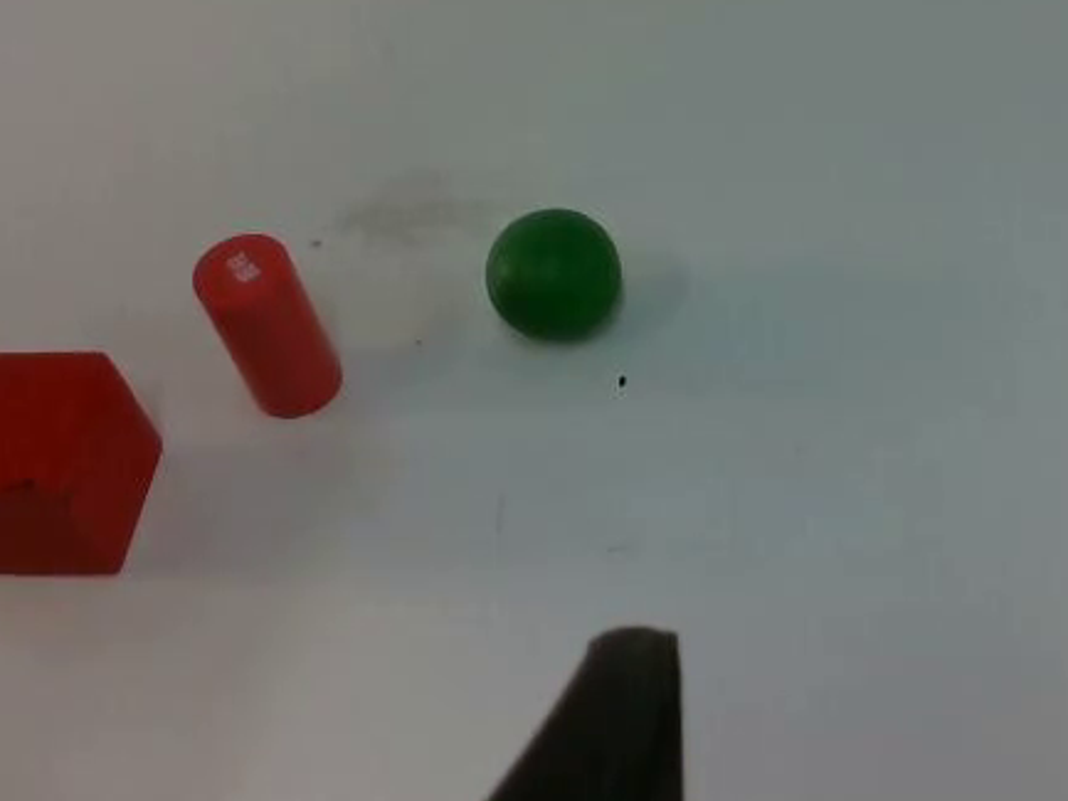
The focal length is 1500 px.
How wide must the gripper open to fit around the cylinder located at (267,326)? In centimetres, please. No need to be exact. Probably around 3cm.
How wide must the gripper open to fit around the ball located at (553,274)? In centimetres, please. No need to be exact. Probably around 4cm.
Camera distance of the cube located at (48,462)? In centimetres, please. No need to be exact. Looks like 42cm.
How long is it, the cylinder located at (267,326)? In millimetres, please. Maybe 65mm.
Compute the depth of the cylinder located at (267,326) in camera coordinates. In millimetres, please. About 455mm.
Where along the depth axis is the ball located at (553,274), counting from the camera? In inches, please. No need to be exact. 19in.
